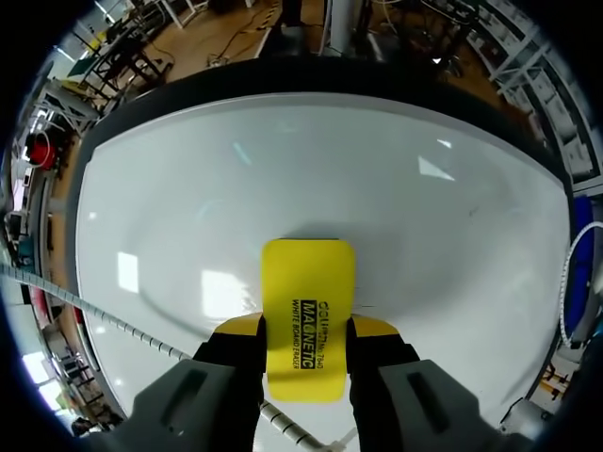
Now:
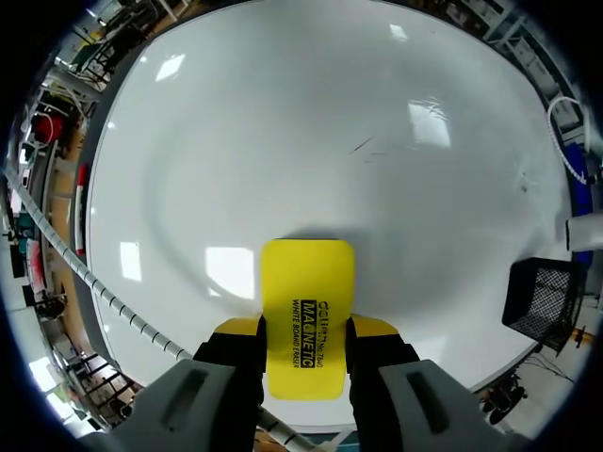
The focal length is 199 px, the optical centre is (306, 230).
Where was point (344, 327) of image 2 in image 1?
on the gripper
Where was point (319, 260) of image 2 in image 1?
moved
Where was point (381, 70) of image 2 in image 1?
hidden
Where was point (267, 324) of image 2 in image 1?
on the gripper
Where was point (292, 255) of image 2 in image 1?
moved
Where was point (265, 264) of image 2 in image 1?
moved
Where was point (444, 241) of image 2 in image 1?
out of view
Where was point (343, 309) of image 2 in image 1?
moved
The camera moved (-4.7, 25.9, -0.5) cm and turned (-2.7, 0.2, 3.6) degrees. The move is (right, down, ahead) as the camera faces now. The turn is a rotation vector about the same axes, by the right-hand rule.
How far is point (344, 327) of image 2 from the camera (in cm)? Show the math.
Match in image 1: it moves with the camera, so can't triangulate
Depth ≈ 9.2 cm
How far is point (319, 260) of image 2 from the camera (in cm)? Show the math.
Match in image 1: it moved, so can't triangulate
Depth ≈ 9.4 cm
